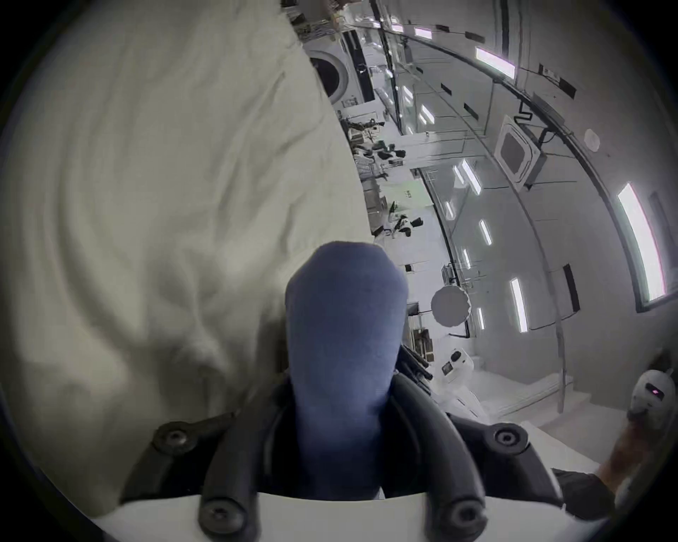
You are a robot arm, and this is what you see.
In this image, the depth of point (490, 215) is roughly 542.9 cm.
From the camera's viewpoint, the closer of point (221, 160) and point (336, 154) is point (221, 160).
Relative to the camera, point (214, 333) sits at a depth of 10.1 cm.
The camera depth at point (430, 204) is 487.1 cm.
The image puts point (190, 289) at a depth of 8.9 cm.
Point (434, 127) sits 590.7 cm from the camera.
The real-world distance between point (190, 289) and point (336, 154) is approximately 56.0 cm.
